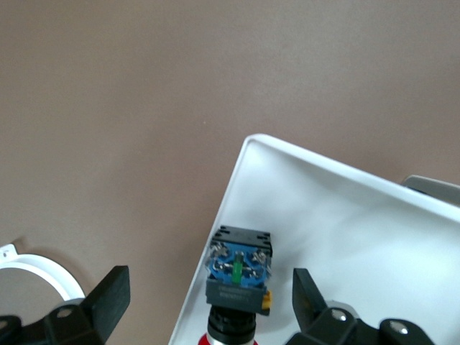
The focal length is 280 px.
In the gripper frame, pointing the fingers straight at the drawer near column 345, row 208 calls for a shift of 81 mm to the right and 37 mm up.
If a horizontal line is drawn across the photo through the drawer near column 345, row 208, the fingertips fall below it.
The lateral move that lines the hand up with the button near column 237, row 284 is 14 mm to the right.
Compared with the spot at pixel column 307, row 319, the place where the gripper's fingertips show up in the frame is higher.
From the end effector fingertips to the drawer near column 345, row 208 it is 89 mm.
